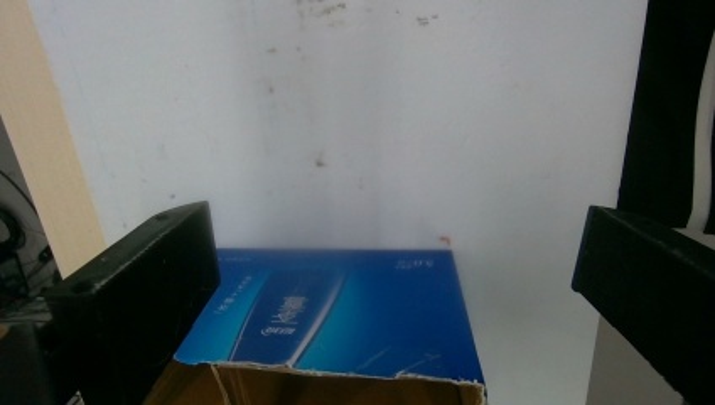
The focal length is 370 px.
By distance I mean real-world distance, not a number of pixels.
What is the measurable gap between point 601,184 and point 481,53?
150 mm

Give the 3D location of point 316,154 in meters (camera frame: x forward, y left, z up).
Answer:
(0.328, 0.036, 0.043)

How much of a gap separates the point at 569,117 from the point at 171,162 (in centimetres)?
35.5

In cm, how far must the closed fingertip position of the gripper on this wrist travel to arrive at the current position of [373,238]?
23.6

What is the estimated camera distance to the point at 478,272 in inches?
13.51

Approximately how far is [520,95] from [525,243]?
0.13m

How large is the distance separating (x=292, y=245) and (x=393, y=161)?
0.13 meters

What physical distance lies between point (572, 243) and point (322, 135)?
242mm

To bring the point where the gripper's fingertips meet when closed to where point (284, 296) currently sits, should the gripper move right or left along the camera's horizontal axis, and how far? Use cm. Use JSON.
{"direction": "left", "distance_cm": 6.5}

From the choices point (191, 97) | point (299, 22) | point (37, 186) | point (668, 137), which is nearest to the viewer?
point (299, 22)

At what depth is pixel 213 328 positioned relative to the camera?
24.2cm

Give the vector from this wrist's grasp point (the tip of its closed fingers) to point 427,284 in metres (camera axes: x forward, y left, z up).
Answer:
(0.171, -0.045, -0.057)

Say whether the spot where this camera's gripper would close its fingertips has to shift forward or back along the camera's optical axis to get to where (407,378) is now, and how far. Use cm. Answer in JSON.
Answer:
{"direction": "forward", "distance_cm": 8.3}

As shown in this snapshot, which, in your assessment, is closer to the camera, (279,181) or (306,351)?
(306,351)

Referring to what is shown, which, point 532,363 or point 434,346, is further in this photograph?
point 532,363

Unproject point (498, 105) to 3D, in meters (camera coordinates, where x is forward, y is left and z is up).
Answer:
(0.296, -0.116, 0.078)

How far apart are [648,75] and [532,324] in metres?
0.27

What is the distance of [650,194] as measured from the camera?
38.2 cm

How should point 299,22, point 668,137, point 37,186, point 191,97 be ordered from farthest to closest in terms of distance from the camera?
1. point 37,186
2. point 668,137
3. point 191,97
4. point 299,22

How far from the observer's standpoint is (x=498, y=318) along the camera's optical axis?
0.36 meters

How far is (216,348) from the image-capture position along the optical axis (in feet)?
0.73

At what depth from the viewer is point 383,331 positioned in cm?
23.1

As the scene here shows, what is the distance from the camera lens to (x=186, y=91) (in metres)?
0.33

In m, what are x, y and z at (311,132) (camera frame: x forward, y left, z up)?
(0.323, 0.040, 0.061)

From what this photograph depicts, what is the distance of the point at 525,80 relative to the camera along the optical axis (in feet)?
0.94

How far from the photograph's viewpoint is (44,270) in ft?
4.59

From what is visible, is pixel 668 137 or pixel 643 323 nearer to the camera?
pixel 643 323
